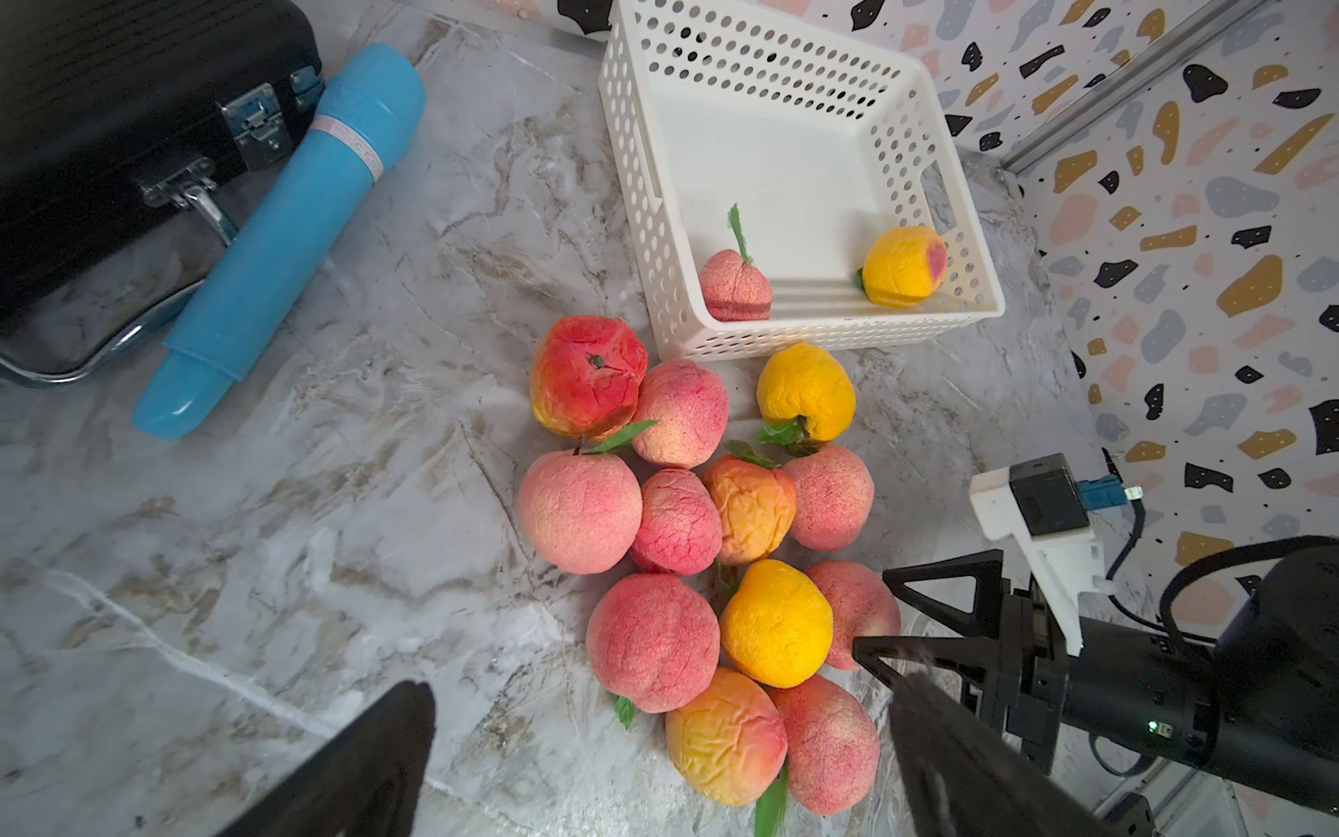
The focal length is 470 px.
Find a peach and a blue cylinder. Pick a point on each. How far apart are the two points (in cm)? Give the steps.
Peach: at (727, 730), depth ≈ 25.6 cm
Blue cylinder: at (369, 109), depth ≈ 26.2 cm
Difference across the image ≈ 37.7 cm
Depth difference = 26.2 - 25.6 = 0.6 cm
Straight-line distance = sqrt(difference across the image^2 + depth difference^2) = sqrt(37.7^2 + 0.6^2) = 37.7 cm
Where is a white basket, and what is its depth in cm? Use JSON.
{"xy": [764, 114], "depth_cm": 45.9}
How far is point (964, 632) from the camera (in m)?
0.332
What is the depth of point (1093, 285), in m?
0.653
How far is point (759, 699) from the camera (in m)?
0.266
